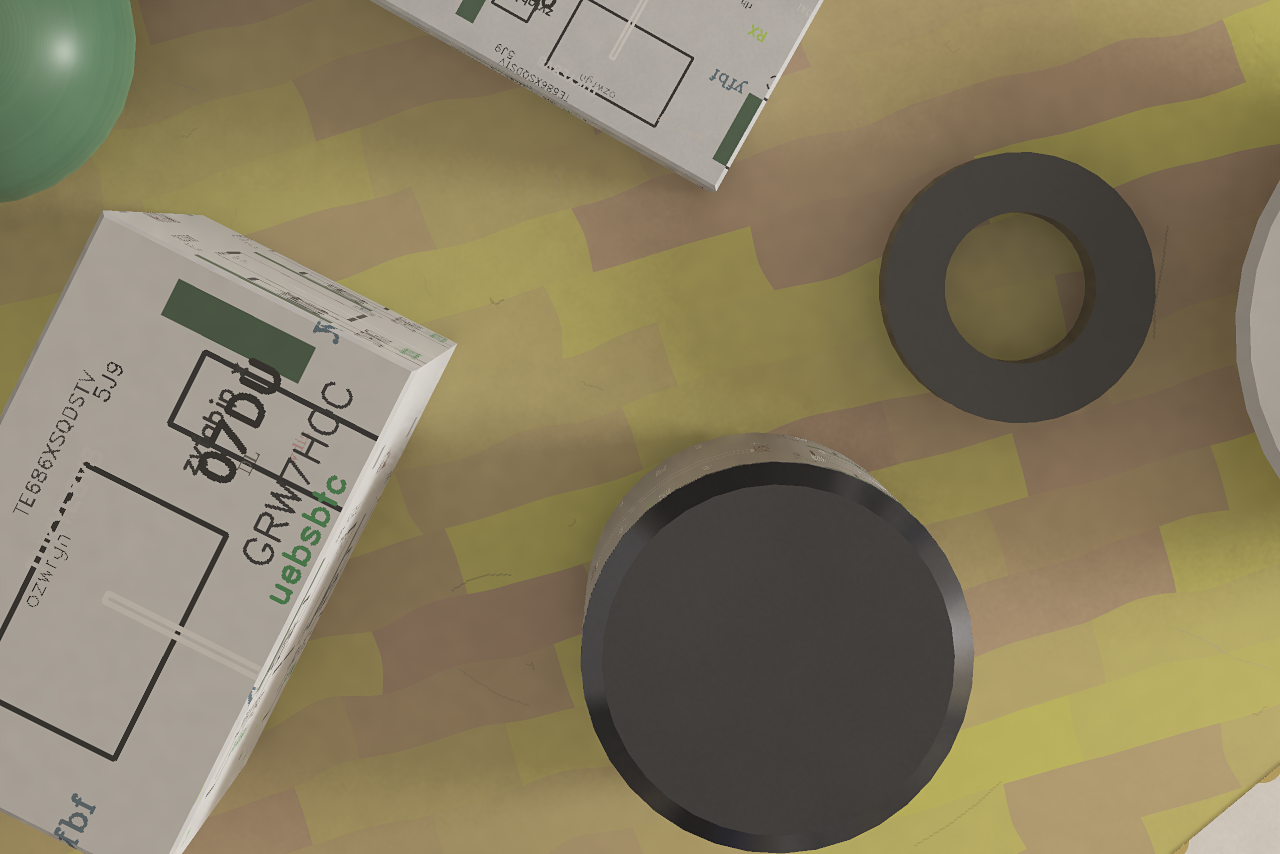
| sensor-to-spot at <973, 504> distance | 79.6cm |
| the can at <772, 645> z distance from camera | 68.6cm |
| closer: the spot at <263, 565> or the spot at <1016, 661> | the spot at <263, 565> |
